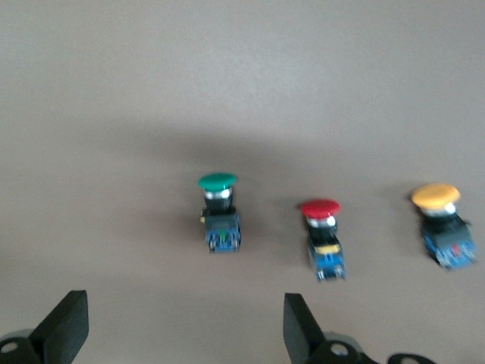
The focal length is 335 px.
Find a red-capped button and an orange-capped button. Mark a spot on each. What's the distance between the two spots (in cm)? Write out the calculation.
Red-capped button: pixel (324, 235), depth ≈ 33.6 cm
Orange-capped button: pixel (444, 222), depth ≈ 32.6 cm
Offset across the image ≈ 11.6 cm
Depth offset = 33.6 − 32.6 = 1.0 cm
Straight-line distance = √(offset across the image² + depth offset²) = √(11.6² + 1.0²) = 11.6 cm
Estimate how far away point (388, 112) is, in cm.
33.0
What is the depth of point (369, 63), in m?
0.322
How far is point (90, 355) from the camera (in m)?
0.419
